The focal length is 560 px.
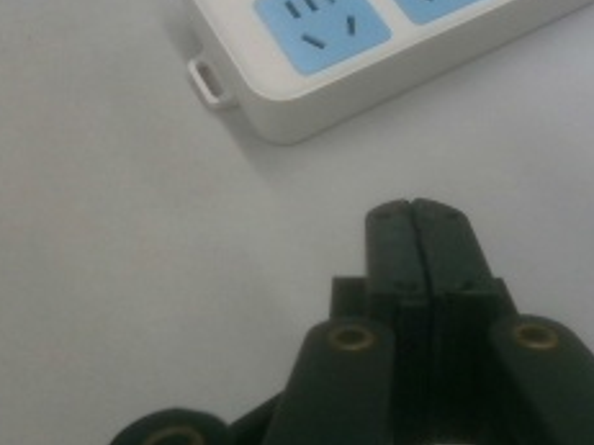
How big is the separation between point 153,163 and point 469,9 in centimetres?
11.8

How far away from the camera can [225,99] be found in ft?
0.640

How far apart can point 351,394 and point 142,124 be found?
0.157m

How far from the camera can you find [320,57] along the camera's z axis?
6.82 inches

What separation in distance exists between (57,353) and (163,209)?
0.171 ft

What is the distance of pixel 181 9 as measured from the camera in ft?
0.711

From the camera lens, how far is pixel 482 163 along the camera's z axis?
0.193m

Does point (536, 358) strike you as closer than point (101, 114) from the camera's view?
Yes

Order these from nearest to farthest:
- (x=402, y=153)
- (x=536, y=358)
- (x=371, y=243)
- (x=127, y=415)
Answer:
(x=536, y=358)
(x=371, y=243)
(x=127, y=415)
(x=402, y=153)

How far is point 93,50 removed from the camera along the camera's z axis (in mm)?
210

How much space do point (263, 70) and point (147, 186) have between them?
0.055 meters

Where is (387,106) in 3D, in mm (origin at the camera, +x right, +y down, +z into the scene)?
(33, -42, 201)

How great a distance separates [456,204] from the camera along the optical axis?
188 mm

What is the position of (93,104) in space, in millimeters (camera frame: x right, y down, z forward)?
(-70, -41, 202)

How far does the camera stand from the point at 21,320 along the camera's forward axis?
6.89 inches

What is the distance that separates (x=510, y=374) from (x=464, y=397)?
0.017m

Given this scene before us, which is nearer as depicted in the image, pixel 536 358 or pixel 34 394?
pixel 536 358

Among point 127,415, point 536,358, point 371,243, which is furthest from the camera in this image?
point 127,415

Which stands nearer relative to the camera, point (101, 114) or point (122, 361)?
point (122, 361)

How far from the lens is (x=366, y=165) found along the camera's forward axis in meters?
0.193

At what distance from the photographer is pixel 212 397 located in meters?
0.167

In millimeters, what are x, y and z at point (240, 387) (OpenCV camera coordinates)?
(-16, 48, 168)

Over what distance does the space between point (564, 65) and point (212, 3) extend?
0.444 feet
